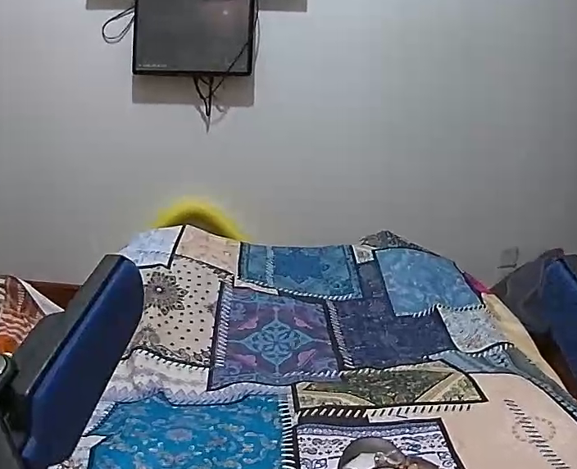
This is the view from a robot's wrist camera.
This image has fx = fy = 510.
| camera depth of the patchwork bedspread at (195,445) | 1.7 ft. |
| measured depth of the spot at pixel (459,121) | 5.7 ft. |
| depth separation the spot at pixel (97,444) to the spot at pixel (519,66) | 3.9 ft. |
